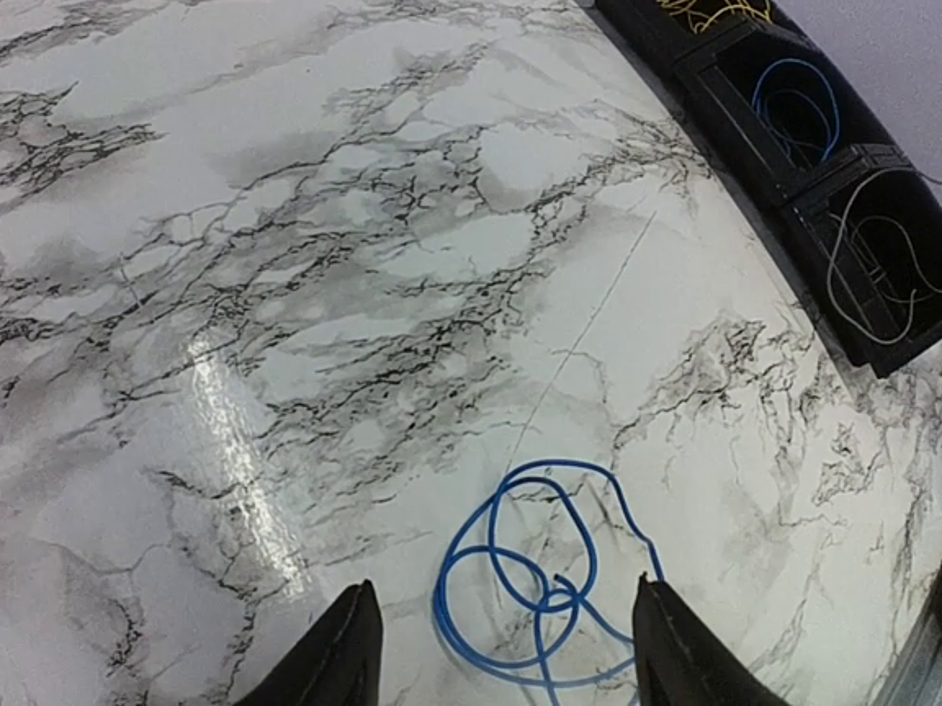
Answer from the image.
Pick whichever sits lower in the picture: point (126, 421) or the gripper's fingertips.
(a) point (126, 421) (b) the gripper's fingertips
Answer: (b) the gripper's fingertips
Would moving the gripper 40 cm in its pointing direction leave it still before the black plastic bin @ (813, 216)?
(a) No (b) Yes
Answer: (a) No
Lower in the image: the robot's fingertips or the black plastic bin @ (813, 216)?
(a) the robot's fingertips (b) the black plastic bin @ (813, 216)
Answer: (a) the robot's fingertips
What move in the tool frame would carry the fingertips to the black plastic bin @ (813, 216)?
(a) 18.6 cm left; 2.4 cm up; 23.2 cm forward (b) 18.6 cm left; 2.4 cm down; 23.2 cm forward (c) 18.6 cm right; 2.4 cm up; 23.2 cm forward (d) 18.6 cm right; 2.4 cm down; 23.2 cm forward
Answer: (c) 18.6 cm right; 2.4 cm up; 23.2 cm forward
